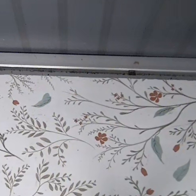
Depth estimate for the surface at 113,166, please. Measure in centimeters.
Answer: That's 33.8 centimeters.
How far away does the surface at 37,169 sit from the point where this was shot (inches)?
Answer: Looks like 12.8 inches.
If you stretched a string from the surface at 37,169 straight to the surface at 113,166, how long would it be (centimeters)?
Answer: Best guess: 9.6 centimeters.
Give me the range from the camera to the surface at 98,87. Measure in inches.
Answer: 15.0 inches or so.
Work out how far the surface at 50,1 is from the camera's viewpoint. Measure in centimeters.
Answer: The camera is 31.0 centimeters from the surface at 50,1.
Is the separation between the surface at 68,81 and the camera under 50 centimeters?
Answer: Yes
